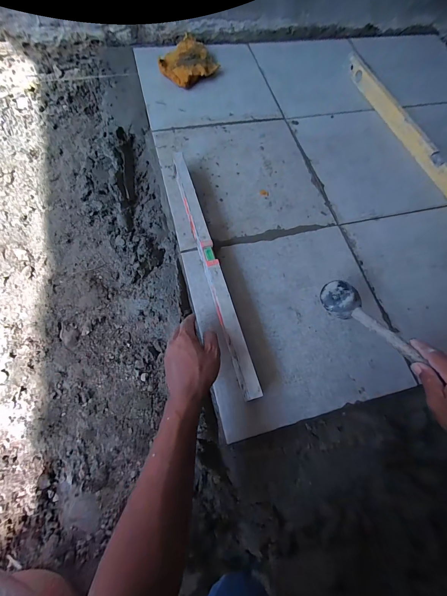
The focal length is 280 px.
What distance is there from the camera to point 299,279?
0.63m

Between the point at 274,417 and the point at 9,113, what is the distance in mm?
1121

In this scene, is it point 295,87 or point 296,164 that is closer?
point 296,164

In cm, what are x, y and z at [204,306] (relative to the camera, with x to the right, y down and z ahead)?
(-4.0, 1.7, 59.1)

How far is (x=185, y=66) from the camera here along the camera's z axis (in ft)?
2.78

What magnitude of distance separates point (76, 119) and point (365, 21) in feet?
3.64

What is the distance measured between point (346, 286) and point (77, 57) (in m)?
1.13

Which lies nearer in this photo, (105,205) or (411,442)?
(411,442)

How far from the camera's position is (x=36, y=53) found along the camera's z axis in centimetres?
90.7

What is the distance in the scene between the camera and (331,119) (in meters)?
0.87

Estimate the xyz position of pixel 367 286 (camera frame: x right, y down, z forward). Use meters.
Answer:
(0.326, -0.027, 0.642)

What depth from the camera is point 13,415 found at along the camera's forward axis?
0.52 m

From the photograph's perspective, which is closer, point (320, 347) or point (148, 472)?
point (148, 472)

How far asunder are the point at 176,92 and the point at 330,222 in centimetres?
61.5

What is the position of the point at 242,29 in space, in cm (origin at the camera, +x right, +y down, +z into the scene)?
(6.6, -92.1, 97.5)

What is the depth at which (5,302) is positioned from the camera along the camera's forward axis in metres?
0.63

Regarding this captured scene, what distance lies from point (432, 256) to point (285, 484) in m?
0.61

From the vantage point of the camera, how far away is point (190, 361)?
416 mm

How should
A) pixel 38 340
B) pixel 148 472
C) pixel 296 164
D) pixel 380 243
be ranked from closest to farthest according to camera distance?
pixel 148 472 → pixel 38 340 → pixel 380 243 → pixel 296 164

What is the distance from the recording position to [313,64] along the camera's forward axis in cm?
100.9

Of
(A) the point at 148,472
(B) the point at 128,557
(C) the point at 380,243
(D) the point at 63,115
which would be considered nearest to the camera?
(B) the point at 128,557

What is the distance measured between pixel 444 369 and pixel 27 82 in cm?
133.0

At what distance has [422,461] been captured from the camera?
53.6cm
